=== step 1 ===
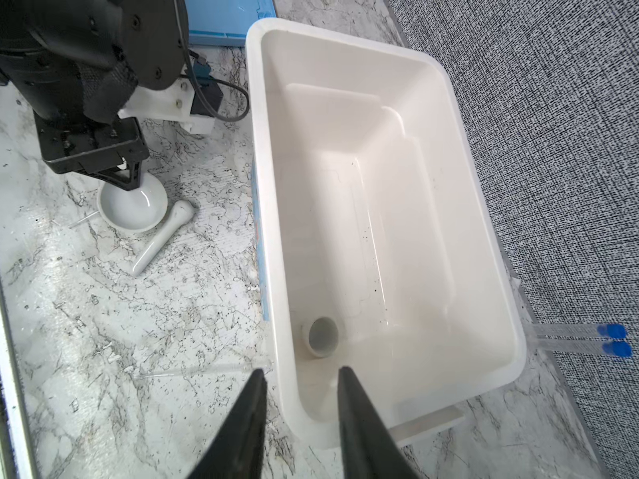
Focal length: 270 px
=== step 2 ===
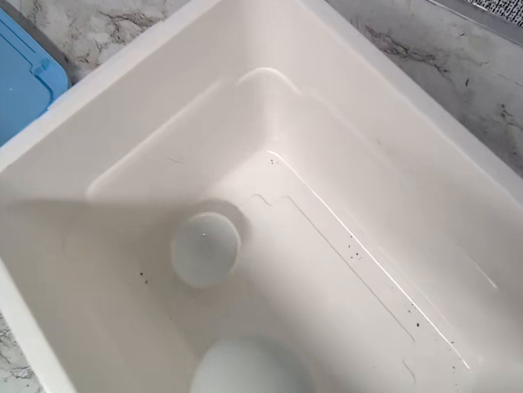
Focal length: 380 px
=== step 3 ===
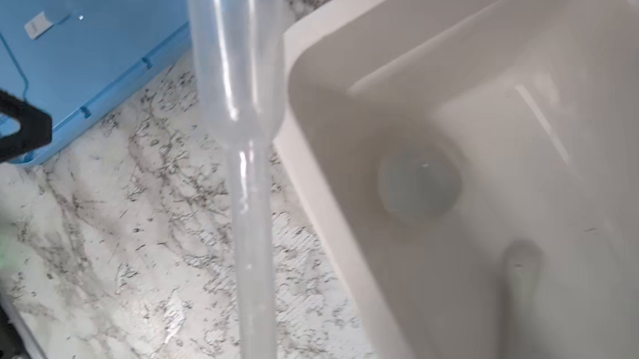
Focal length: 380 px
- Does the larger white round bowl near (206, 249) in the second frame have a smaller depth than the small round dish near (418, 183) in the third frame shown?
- no
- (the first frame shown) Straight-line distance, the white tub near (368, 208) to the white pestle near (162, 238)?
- roughly 30.3 cm
